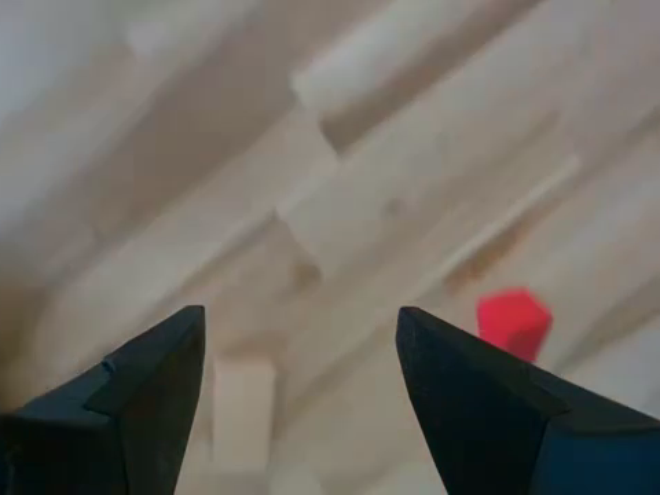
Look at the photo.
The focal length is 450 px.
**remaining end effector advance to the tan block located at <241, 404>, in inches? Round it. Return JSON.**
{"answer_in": 4}

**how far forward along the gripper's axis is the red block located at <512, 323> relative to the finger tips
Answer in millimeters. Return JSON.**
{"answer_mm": 131}

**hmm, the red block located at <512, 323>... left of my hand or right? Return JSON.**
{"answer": "right"}

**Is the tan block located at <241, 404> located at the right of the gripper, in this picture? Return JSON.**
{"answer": false}

